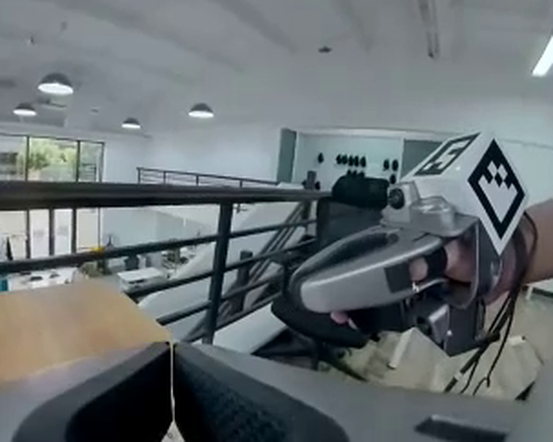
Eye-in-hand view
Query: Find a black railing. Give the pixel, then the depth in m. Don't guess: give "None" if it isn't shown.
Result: 135,193, 0.80 m
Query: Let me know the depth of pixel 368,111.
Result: 5.80 m.
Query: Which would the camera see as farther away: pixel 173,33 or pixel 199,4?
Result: Pixel 173,33.
